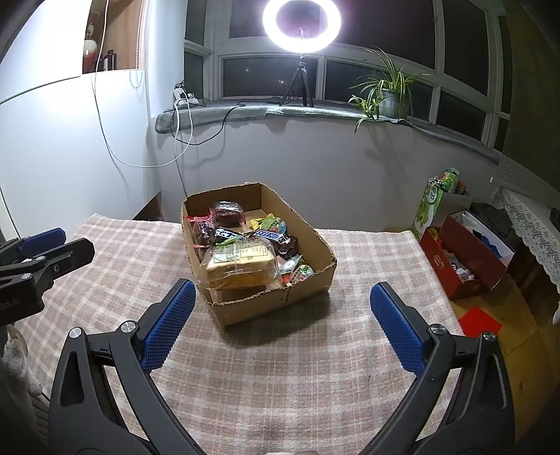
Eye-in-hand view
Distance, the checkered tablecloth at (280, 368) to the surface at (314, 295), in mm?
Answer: around 113mm
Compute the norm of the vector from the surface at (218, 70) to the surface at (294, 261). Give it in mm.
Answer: around 1397mm
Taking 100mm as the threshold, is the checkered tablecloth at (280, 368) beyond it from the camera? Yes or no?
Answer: yes
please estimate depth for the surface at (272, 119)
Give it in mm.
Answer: around 641mm
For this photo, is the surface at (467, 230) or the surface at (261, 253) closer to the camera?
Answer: the surface at (261, 253)
